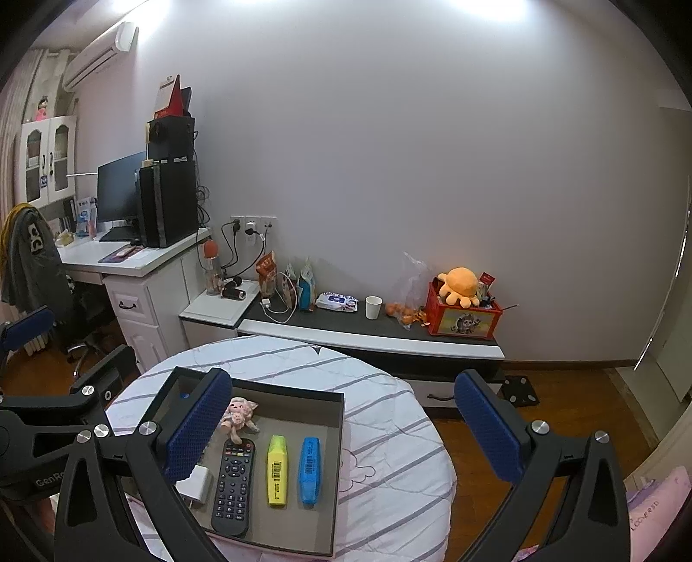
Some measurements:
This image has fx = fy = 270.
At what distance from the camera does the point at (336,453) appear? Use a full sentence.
The point at (336,453) is at a depth of 0.325 meters.
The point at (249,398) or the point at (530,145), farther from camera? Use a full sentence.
Of the point at (249,398) and the point at (530,145), the more remote from the camera is the point at (530,145).
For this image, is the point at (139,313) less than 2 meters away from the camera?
yes
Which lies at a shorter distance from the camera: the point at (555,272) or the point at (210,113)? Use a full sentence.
Weighing the point at (555,272) against the point at (210,113) for camera distance, the nearer is the point at (210,113).
